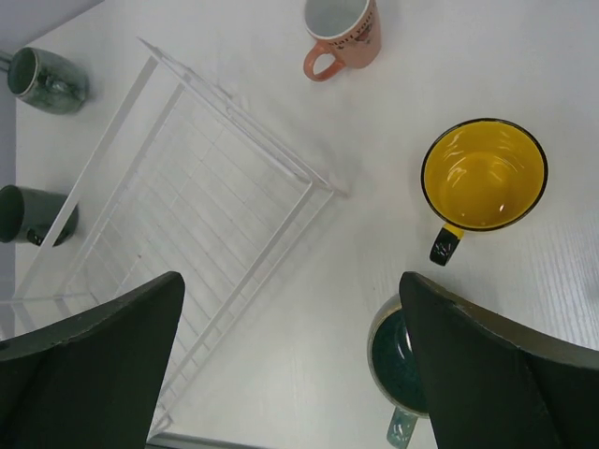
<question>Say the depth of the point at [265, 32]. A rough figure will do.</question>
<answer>approx. 48cm</answer>
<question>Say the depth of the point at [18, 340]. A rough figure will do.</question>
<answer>approx. 8cm</answer>
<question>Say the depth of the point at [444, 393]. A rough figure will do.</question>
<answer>approx. 11cm</answer>
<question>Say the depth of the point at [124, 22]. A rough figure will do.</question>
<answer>approx. 61cm</answer>
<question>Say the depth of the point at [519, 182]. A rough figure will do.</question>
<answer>approx. 32cm</answer>
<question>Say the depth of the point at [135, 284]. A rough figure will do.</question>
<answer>approx. 55cm</answer>
